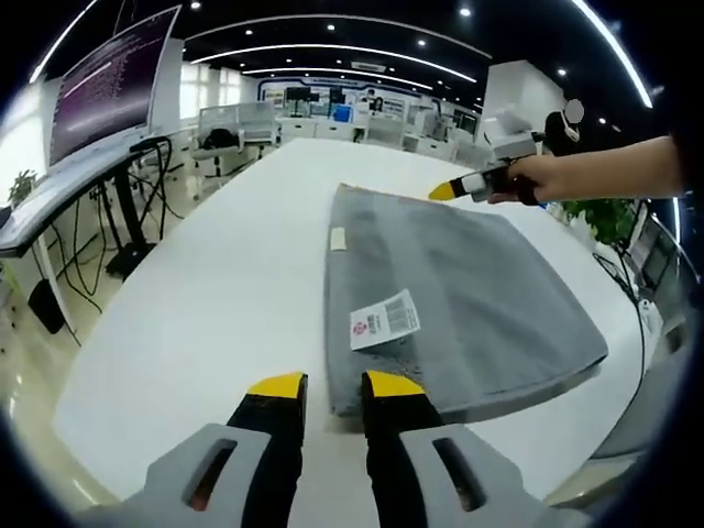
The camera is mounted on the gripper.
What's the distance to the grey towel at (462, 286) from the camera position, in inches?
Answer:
Approximately 8.6 in.
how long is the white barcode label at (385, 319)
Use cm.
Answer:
Looks like 4.7 cm.
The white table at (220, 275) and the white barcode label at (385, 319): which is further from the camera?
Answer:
The white table is further away.
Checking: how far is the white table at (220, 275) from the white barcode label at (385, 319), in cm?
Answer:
roughly 14.9 cm
